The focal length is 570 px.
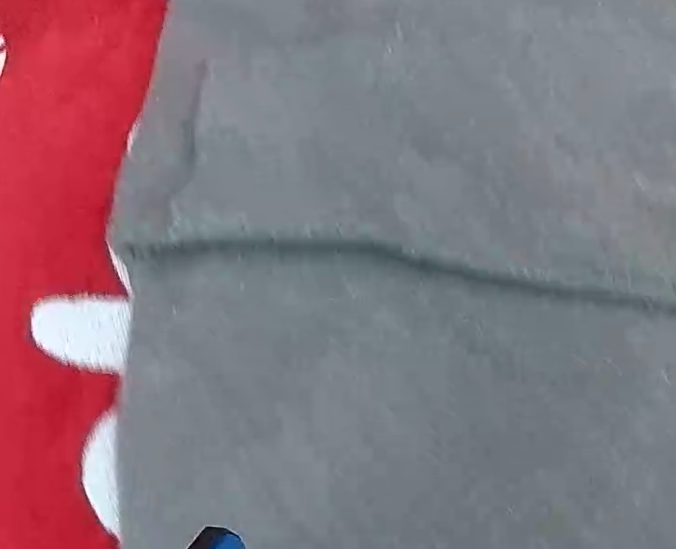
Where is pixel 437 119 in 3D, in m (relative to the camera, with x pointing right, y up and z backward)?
(0.031, 0.052, -0.185)

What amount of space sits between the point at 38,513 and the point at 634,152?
28.6cm

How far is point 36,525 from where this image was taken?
22.5 centimetres

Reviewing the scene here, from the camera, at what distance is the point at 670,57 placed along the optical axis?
0.172m

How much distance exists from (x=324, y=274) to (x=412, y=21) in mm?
104

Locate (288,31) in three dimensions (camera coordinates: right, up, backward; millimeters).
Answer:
(-25, 102, -226)

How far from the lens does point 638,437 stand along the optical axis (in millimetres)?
136

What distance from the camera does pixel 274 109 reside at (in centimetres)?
21.2

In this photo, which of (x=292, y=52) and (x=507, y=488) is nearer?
(x=507, y=488)

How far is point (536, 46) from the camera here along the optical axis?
0.185 meters

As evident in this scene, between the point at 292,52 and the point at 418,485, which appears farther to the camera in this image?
the point at 292,52

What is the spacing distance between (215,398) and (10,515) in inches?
5.98

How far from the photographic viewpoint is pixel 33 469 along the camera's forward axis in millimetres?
233

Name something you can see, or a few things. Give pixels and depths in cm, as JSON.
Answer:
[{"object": "grey knit sweater", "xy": [571, 291], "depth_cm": 15.4}]

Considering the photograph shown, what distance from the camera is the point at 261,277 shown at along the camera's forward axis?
0.194 m

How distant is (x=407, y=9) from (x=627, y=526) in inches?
7.77

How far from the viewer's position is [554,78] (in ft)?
0.587
